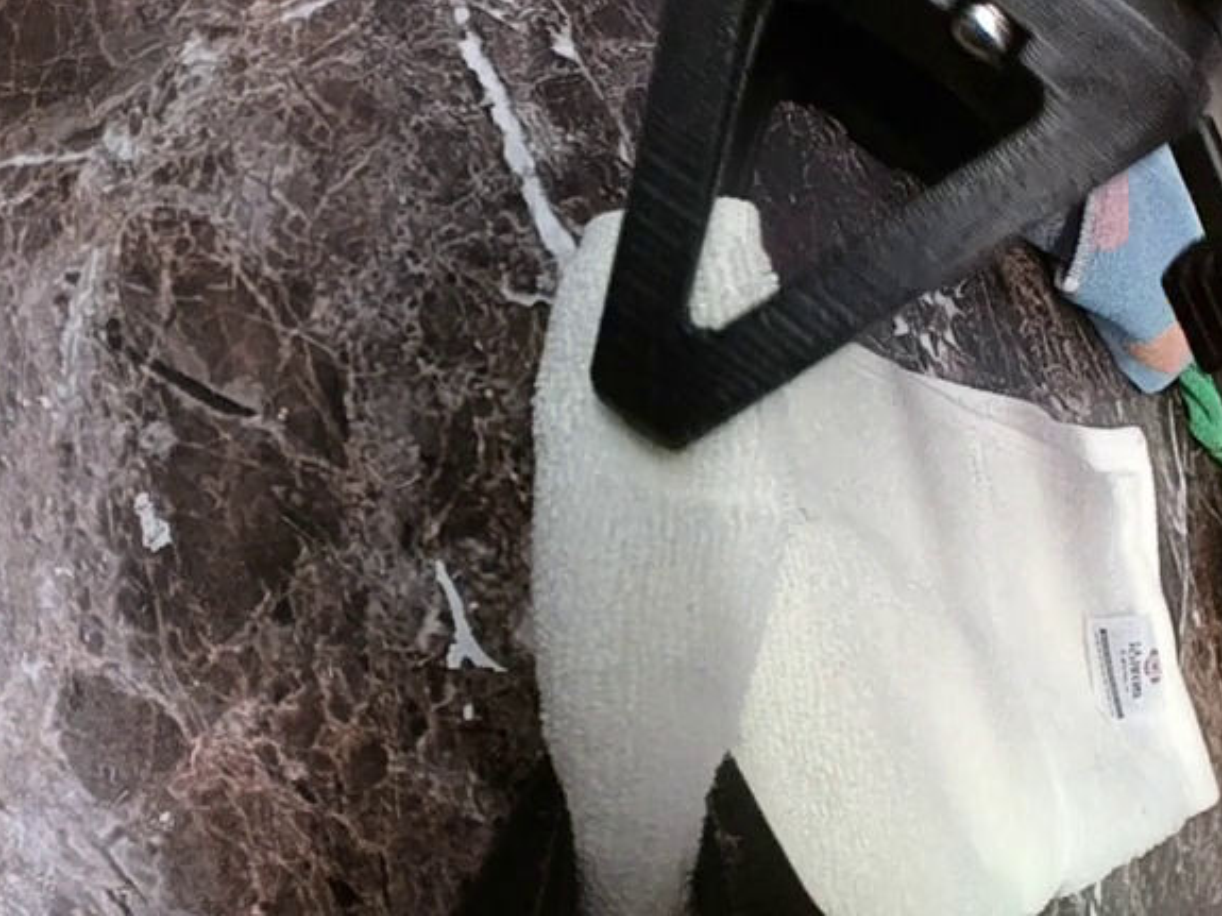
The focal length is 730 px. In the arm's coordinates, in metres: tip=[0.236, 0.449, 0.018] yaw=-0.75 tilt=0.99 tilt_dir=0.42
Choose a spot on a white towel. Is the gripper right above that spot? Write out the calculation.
White towel: pixel (857, 591)
Going straight down, the gripper lands at: (635, 776)
Gap right in the picture ≈ 0.049 m
Gap up in the picture ≈ 0.031 m
Picture right, in the arm's axes = (cos(yaw), sin(yaw)) = (cos(-0.75), sin(-0.75)) = (0.732, -0.682)
Picture up, in the arm's axes = (-sin(yaw), cos(yaw)) = (0.682, 0.732)
Move = gap right × picture right + gap up × picture up = 0.049 × (0.732, -0.682) + 0.031 × (0.682, 0.732) = (0.057, -0.011) m
Target = tip + move = (0.236, 0.449) + (0.057, -0.011) = (0.293, 0.438) m
Distance to move = √(0.057² + (-0.011)²) = 0.058 m
Lined up (within 0.02 m)? 0.058 ≥ 0.02, so no
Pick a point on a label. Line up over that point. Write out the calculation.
Label: pixel (1123, 649)
Going straight down, the gripper lands at: (635, 776)
Gap right in the picture ≈ 0.175 m
Gap up in the picture ≈ 0.016 m
Picture right, in the arm's axes = (cos(yaw), sin(yaw)) = (cos(-0.75), sin(-0.75)) = (0.732, -0.682)
Picture up, in the arm's axes = (-sin(yaw), cos(yaw)) = (0.682, 0.732)
Move = gap right × picture right + gap up × picture up = 0.175 × (0.732, -0.682) + 0.016 × (0.682, 0.732) = (0.139, -0.108) m
Target = tip + move = (0.236, 0.449) + (0.139, -0.108) = (0.375, 0.341) m
Distance to move = √(0.139² + (-0.108)²) = 0.176 m
Already lined up (within 0.02 m)? 0.176 ≥ 0.02, so no
